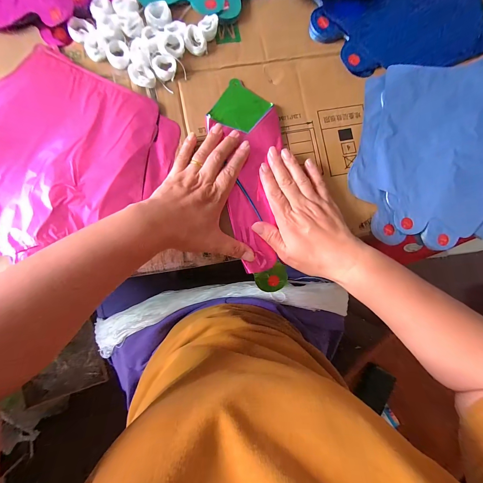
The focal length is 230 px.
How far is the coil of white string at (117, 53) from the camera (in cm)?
28.9
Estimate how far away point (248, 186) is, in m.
0.290
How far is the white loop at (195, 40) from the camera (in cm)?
30.0
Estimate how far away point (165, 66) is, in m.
0.288
